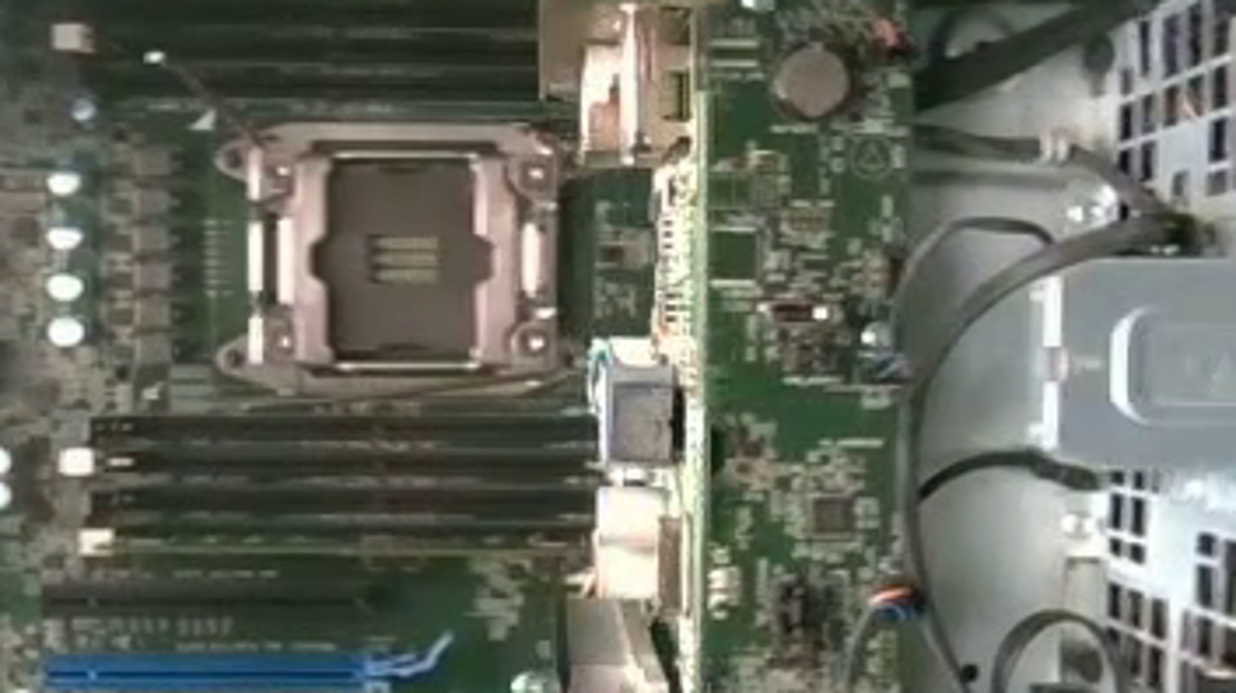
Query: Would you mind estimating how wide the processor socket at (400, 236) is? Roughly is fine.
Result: 84 mm or so.
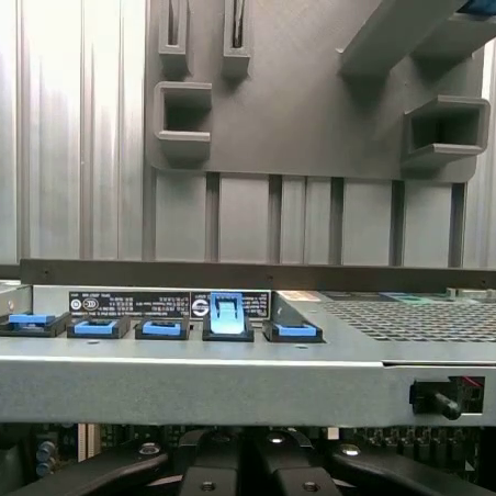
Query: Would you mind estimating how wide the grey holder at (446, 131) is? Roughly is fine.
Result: 47 mm or so.
